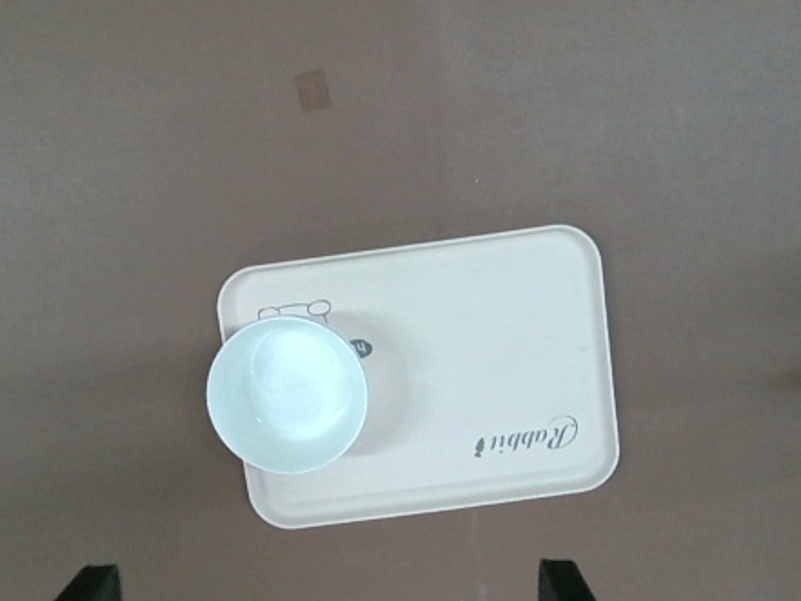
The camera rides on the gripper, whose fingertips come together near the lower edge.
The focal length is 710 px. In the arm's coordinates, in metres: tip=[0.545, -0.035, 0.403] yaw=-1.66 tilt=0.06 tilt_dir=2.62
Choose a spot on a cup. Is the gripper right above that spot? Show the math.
Cup: at (286, 382)
Spot straight below the gripper: (379, 312)
Offset right in the image ≈ -0.075 m
Offset up in the image ≈ -0.052 m
Image right, in the arm's axes = (cos(yaw), sin(yaw)) = (cos(-1.66), sin(-1.66)) = (-0.089, -0.996)
Image up, in the arm's axes = (-sin(yaw), cos(yaw)) = (0.996, -0.089)
Move = offset right × image right + offset up × image up = -0.075 × (-0.089, -0.996) + (-0.052) × (0.996, -0.089) = (-0.045, 0.079) m
New position = tip + move = (0.545, -0.035) + (-0.045, 0.079) = (0.500, 0.044) m
Distance to move = √((-0.045)² + 0.079²) = 0.091 m
Lined up (within 0.02 m)? 0.091 ≥ 0.02, so no
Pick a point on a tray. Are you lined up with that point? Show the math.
Tray: at (478, 333)
Spot straight below the gripper: (379, 312)
Offset right in the image ≈ 0.080 m
Offset up in the image ≈ -0.018 m
Image right, in the arm's axes = (cos(yaw), sin(yaw)) = (cos(-1.66), sin(-1.66)) = (-0.089, -0.996)
Image up, in the arm's axes = (-sin(yaw), cos(yaw)) = (0.996, -0.089)
Move = offset right × image right + offset up × image up = 0.080 × (-0.089, -0.996) + (-0.018) × (0.996, -0.089) = (-0.025, -0.078) m
New position = tip + move = (0.545, -0.035) + (-0.025, -0.078) = (0.520, -0.113) m
Distance to move = √((-0.025)² + (-0.078)²) = 0.082 m
Lined up (within 0.02 m)? 0.082 ≥ 0.02, so no
